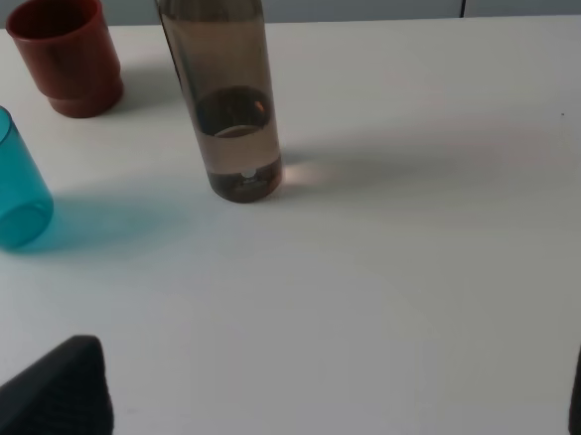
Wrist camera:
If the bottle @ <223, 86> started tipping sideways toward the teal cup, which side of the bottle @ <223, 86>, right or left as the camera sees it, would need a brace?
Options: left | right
left

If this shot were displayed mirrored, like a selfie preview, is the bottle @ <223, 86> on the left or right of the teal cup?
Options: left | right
left

